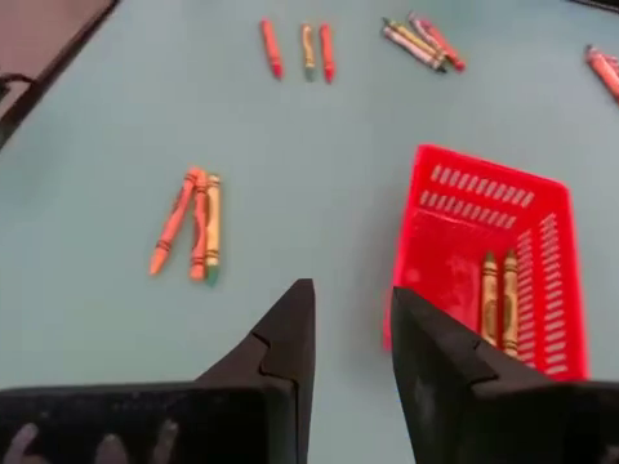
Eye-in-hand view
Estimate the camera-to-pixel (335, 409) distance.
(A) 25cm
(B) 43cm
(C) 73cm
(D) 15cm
A
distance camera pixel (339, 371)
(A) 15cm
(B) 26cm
B
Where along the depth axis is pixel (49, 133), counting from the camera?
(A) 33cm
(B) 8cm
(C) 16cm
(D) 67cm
A
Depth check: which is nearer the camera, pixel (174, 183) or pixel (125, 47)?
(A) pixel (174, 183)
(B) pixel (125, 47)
A
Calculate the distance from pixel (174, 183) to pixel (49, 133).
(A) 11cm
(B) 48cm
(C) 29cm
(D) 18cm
A
